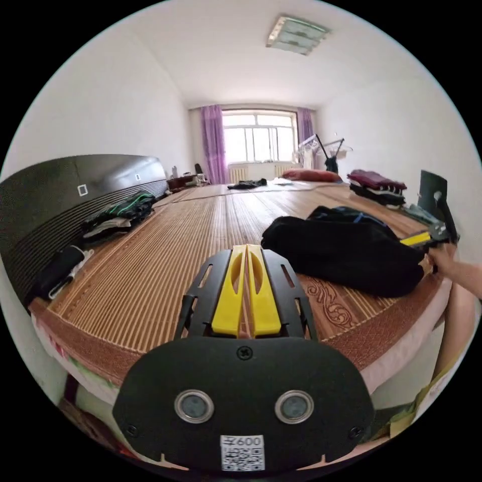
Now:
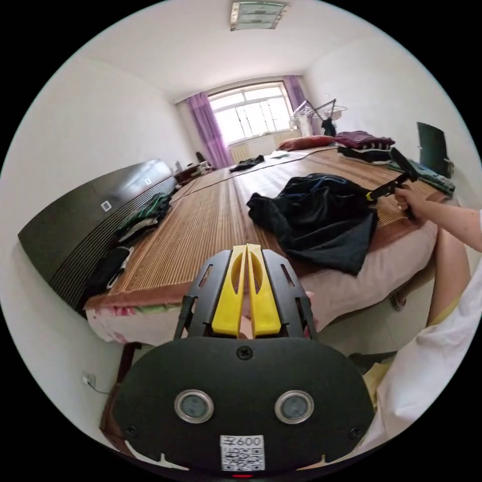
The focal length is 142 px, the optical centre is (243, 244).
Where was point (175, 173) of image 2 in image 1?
[169, 178]
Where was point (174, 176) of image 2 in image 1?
[168, 181]
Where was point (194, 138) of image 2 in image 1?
[197, 149]
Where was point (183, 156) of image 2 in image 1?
[182, 163]
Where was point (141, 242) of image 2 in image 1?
[104, 247]
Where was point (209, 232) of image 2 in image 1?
[193, 259]
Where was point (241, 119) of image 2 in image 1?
[248, 141]
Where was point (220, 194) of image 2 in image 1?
[215, 207]
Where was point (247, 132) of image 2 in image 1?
[250, 155]
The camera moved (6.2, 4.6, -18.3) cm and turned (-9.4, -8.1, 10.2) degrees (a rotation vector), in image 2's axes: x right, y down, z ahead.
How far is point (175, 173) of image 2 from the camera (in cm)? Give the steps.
In image 1: (169, 178)
Lens distortion: too large to triangulate
Depth ≈ 240.7 cm
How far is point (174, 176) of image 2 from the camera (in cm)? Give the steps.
In image 1: (168, 181)
Lens distortion: too large to triangulate
Depth ≈ 230.1 cm
